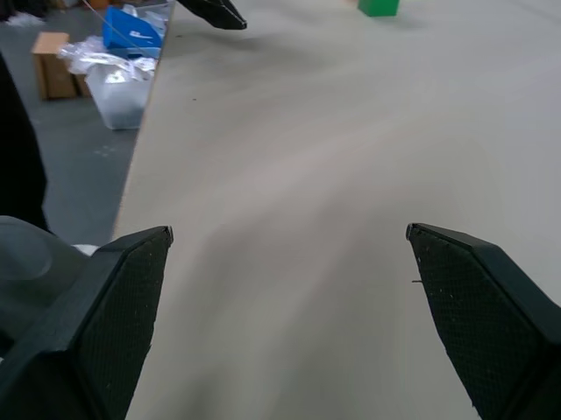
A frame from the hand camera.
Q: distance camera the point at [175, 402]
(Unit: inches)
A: ~3.6 inches
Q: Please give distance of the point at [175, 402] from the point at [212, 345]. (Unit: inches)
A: ~0.7 inches
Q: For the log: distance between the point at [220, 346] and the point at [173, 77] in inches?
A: ~8.0 inches
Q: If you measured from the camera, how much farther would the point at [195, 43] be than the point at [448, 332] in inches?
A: ~8.3 inches
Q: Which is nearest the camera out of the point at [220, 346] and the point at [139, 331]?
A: the point at [139, 331]
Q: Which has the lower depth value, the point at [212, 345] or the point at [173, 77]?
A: the point at [212, 345]
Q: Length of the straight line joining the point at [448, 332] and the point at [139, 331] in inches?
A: ~2.8 inches
